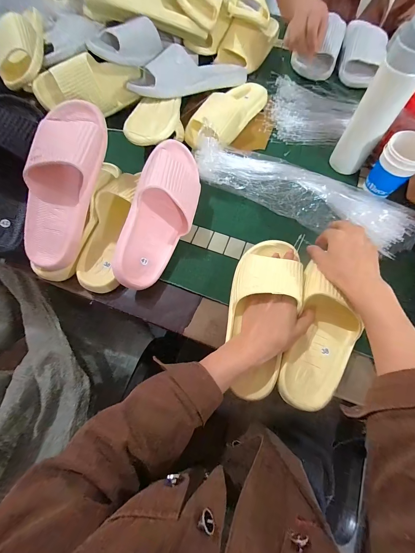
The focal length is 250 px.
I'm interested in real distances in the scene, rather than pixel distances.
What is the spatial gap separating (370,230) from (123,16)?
710 mm

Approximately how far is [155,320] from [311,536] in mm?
299

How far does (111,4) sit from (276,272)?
684 mm

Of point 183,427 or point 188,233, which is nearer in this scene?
point 183,427

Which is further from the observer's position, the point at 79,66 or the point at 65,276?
the point at 79,66

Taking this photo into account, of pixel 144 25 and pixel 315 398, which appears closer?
pixel 315 398

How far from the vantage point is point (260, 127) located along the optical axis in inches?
22.43

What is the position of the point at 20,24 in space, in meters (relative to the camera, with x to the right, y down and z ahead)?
(-0.376, -0.508, 0.505)

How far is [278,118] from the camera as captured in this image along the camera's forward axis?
570mm

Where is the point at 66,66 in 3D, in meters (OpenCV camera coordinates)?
(-0.275, -0.410, 0.490)

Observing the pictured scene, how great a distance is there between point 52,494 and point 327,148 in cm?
70.2

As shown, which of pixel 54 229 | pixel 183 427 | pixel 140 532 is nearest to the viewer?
pixel 140 532

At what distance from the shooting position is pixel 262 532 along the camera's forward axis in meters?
0.229

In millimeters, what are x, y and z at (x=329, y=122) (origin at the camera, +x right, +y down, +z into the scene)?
(271, -342, 556)

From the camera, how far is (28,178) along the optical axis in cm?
37.2

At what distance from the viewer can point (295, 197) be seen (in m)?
0.475

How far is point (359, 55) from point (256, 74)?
25.2cm

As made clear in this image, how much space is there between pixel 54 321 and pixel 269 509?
49.0cm

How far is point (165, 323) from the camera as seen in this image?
397 millimetres

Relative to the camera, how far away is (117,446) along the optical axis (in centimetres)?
25.4

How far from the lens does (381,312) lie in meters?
0.297

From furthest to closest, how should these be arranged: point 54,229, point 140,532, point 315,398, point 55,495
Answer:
point 54,229 → point 315,398 → point 55,495 → point 140,532

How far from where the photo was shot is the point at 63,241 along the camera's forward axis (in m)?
0.391
